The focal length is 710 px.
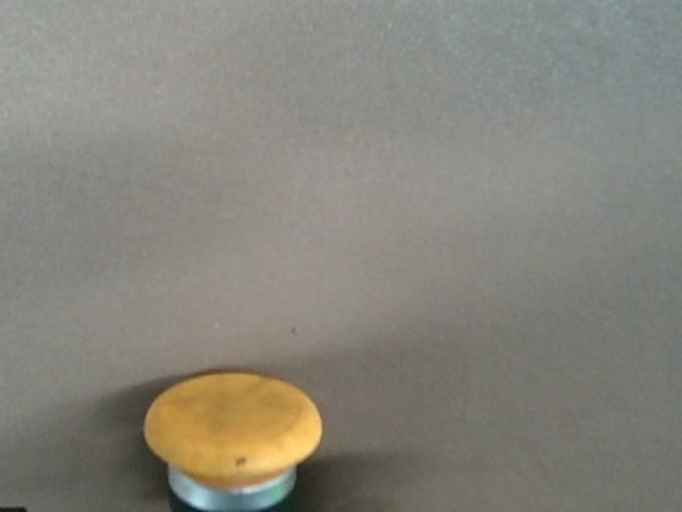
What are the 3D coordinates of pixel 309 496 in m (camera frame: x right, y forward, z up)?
(-0.008, 0.182, -0.063)

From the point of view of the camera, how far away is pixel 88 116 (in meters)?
0.15

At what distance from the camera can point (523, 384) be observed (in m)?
0.18

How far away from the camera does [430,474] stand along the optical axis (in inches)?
7.27

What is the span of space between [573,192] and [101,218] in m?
0.11

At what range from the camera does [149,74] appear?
15.2cm

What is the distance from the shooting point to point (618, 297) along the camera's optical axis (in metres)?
0.18

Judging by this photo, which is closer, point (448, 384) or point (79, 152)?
point (79, 152)

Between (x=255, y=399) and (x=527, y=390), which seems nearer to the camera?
(x=255, y=399)

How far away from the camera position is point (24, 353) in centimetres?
16.3

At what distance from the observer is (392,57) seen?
0.16 m

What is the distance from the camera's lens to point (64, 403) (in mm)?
167

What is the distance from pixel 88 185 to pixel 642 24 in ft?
0.42

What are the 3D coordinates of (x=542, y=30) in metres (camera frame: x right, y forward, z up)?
(0.044, 0.162, 0.049)

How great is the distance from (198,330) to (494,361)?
0.07 metres

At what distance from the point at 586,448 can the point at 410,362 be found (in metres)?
0.05

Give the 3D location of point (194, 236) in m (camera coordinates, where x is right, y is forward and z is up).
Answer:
(-0.034, 0.162, 0.004)

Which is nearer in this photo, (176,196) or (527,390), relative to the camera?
(176,196)

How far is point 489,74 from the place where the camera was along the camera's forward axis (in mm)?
163

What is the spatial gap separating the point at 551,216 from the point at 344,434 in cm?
7.3
